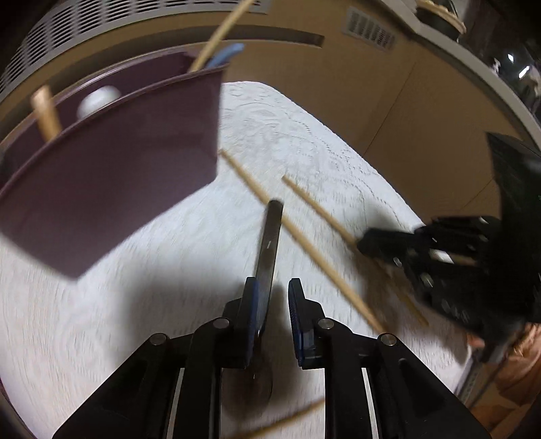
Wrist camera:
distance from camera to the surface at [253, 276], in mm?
about 151 mm

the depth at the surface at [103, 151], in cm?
about 8.1 cm

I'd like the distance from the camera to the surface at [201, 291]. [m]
about 0.137 m

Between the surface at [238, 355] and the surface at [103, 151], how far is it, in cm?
about 12.1 cm

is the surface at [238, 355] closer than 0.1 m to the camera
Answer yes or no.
yes

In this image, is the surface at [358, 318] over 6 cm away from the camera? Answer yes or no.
yes

